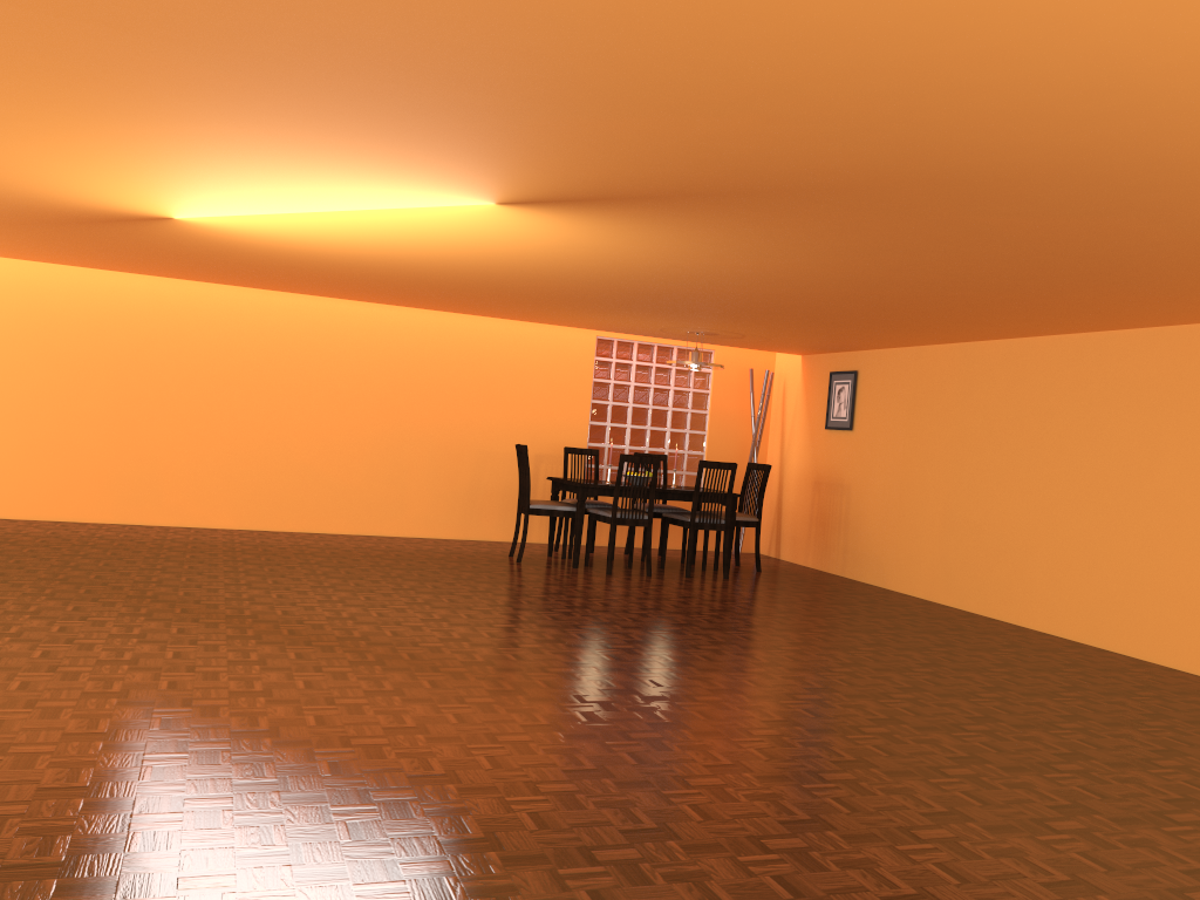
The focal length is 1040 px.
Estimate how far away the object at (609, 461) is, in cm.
731.3
